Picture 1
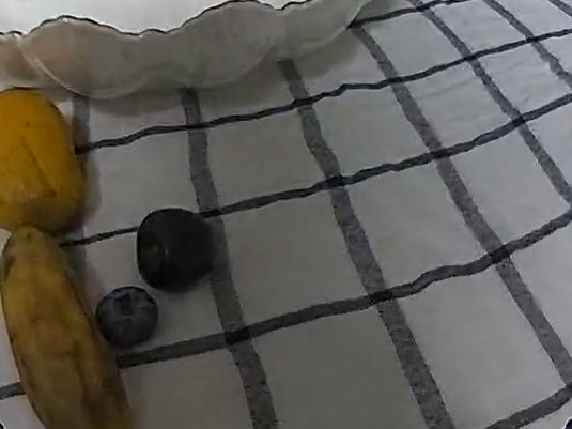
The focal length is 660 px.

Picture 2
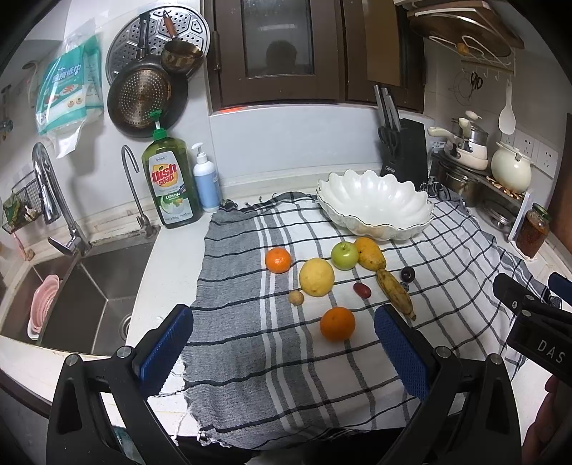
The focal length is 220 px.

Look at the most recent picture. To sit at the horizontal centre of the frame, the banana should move left.
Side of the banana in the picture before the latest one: left.
